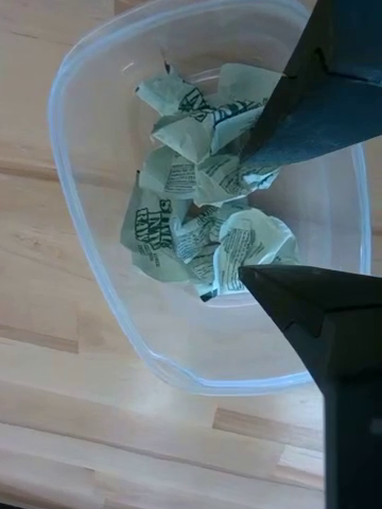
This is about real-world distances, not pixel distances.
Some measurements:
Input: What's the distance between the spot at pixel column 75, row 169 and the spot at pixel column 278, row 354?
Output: 5.9 inches.
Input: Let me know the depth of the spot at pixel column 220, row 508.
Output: 11.4 inches.
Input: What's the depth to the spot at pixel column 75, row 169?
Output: 6.5 inches.
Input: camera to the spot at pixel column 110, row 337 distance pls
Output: 8.4 inches.
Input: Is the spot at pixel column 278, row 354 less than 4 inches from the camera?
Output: No.
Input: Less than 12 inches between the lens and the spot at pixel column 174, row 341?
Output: Yes.
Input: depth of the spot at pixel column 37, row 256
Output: 7.5 inches.
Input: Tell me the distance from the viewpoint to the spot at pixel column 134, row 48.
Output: 5.3 inches.
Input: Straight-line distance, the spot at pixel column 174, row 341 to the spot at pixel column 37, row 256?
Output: 3.6 inches.
